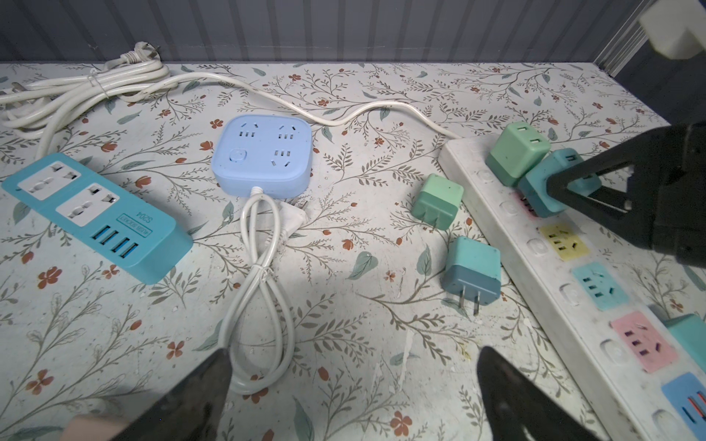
Q1. A gripper sweeps horizontally across the image from the left edge to the right edge. Which does it pass first, the white power strip or the green plug at pixel (437, 203)?
A1. the green plug

Q2. Hauling the white power strip over to the green plug at pixel (437, 203), which side of the white power strip is the trailing side, right or left?
A2. right

